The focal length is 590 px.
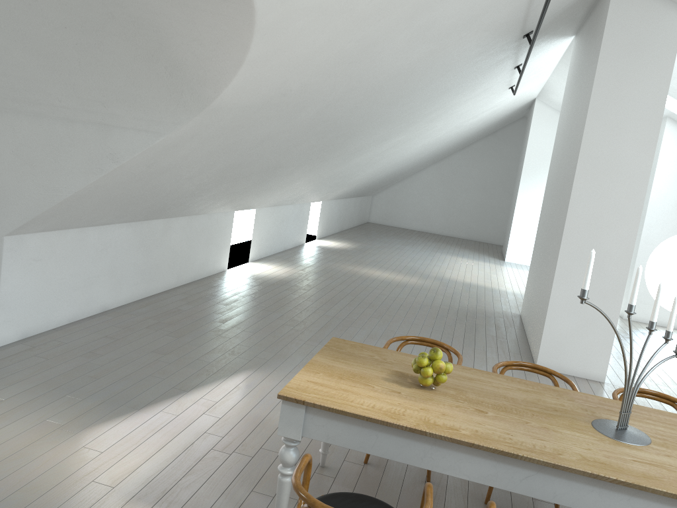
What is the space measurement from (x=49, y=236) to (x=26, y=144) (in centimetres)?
93

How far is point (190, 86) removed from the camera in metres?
3.85

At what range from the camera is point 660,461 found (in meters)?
2.55

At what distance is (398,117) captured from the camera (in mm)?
7876

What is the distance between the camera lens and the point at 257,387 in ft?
15.4

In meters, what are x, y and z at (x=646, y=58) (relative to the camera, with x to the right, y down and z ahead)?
(3.06, -1.77, 5.83)

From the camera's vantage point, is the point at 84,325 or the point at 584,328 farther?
the point at 584,328

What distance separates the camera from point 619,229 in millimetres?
6032

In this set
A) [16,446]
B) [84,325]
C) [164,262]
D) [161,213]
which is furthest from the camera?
[164,262]

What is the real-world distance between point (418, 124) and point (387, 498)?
6809 mm

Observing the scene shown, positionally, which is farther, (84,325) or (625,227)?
(625,227)

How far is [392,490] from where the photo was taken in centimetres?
348

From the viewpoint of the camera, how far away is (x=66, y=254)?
208 inches

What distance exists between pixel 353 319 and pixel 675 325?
593 centimetres

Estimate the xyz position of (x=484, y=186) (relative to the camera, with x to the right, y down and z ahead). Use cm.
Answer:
(471, -162, 1892)

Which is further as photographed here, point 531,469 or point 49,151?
point 49,151

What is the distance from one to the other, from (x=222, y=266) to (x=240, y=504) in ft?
19.0

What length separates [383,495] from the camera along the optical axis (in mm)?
3419

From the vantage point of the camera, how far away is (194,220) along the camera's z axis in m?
7.56

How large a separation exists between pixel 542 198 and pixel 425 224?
533 centimetres

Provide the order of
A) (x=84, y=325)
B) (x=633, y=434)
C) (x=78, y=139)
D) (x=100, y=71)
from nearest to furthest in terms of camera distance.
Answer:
(x=633, y=434) < (x=100, y=71) < (x=78, y=139) < (x=84, y=325)

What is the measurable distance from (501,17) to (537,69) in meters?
4.86

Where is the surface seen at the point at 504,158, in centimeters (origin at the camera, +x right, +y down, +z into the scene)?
(530, -249, 1868)
